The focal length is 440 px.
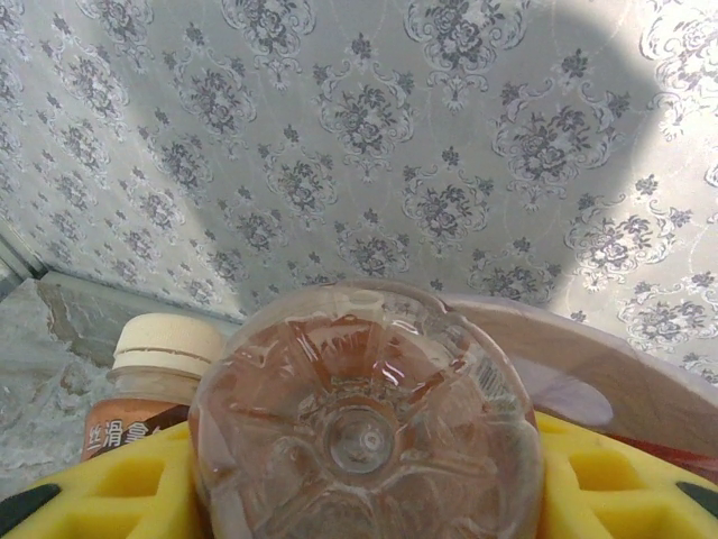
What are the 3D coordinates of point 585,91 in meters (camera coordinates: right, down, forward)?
(0.120, -0.095, 0.232)

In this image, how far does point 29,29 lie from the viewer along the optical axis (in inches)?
13.02

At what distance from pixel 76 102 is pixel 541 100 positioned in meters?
0.369

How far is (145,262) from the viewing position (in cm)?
53.2

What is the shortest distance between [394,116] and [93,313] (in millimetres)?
498

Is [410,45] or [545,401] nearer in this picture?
[545,401]

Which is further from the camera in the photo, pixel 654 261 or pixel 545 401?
pixel 654 261

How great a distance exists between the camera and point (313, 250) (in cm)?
40.6

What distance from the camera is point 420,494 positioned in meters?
0.069

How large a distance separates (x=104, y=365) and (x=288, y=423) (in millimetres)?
538

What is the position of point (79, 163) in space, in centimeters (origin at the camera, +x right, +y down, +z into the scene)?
(-28.1, -10.7, 43.4)

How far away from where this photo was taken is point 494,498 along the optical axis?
6.8cm

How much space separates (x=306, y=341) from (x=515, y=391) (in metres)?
0.037

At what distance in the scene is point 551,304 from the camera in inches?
13.81

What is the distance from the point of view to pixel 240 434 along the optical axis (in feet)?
0.227

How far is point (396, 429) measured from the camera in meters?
0.073

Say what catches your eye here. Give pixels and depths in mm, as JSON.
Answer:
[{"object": "brown bottle", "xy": [157, 381], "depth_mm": 127}]

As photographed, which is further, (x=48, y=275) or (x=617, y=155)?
(x=48, y=275)
